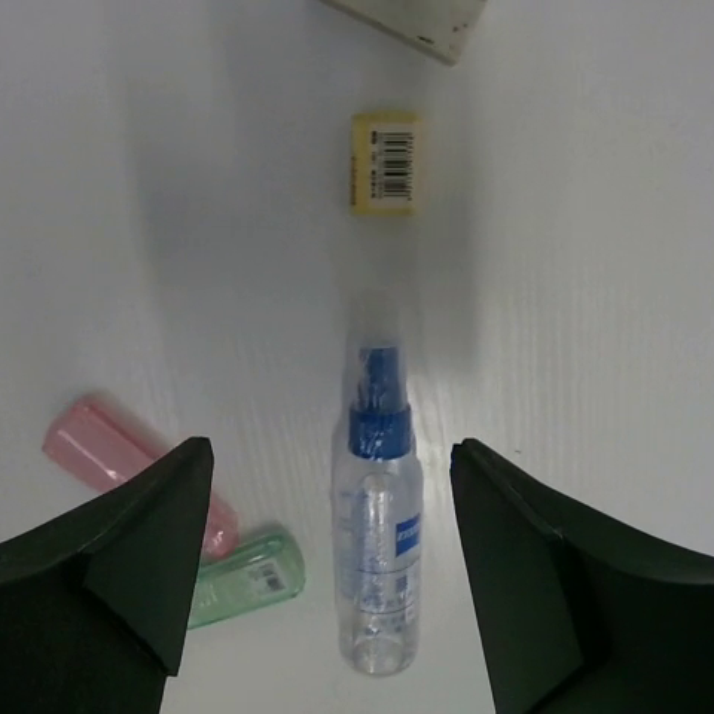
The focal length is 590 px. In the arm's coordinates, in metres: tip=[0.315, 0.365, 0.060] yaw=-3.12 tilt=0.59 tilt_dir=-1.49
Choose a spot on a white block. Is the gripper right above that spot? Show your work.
White block: pixel (415, 21)
Going straight down, the gripper lands at: (339, 368)
Offset right in the picture ≈ 0.024 m
Offset up in the picture ≈ 0.115 m
Picture right, in the arm's axes = (cos(yaw), sin(yaw)) = (cos(-3.12), sin(-3.12)) = (-1.000, -0.022)
Picture up, in the arm's axes = (-sin(yaw), cos(yaw)) = (0.022, -1.000)
Move = offset right * picture right + offset up * picture up = 0.024 * (-1.000, -0.022) + 0.115 * (0.022, -1.000) = (-0.021, -0.116) m
Target = tip + move = (0.315, 0.365) + (-0.021, -0.116) = (0.294, 0.249) m
Length of the move = sqrt((-0.021)^2 + (-0.116)^2) = 0.118 m
Lined up (within 0.02 m)? 0.118 >= 0.02, so no
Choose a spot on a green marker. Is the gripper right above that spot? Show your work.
Green marker: pixel (246, 574)
Going straight down, the gripper lands at: (339, 368)
Offset right in the picture ≈ -0.038 m
Offset up in the picture ≈ -0.084 m
Picture right, in the arm's axes = (cos(yaw), sin(yaw)) = (cos(-3.12), sin(-3.12)) = (-1.000, -0.022)
Picture up, in the arm's axes = (-sin(yaw), cos(yaw)) = (0.022, -1.000)
Move = offset right * picture right + offset up * picture up = -0.038 * (-1.000, -0.022) + (-0.084) * (0.022, -1.000) = (0.036, 0.085) m
Target = tip + move = (0.315, 0.365) + (0.036, 0.085) = (0.351, 0.450) m
Length of the move = sqrt(0.036^2 + 0.085^2) = 0.092 m
Lined up (within 0.02 m)? 0.092 >= 0.02, so no
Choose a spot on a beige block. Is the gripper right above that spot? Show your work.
Beige block: pixel (387, 161)
Going straight down, the gripper lands at: (339, 368)
Offset right in the picture ≈ 0.016 m
Offset up in the picture ≈ 0.074 m
Picture right, in the arm's axes = (cos(yaw), sin(yaw)) = (cos(-3.12), sin(-3.12)) = (-1.000, -0.022)
Picture up, in the arm's axes = (-sin(yaw), cos(yaw)) = (0.022, -1.000)
Move = offset right * picture right + offset up * picture up = 0.016 * (-1.000, -0.022) + 0.074 * (0.022, -1.000) = (-0.014, -0.074) m
Target = tip + move = (0.315, 0.365) + (-0.014, -0.074) = (0.301, 0.291) m
Length of the move = sqrt((-0.014)^2 + (-0.074)^2) = 0.075 m
Lined up (within 0.02 m)? 0.075 >= 0.02, so no
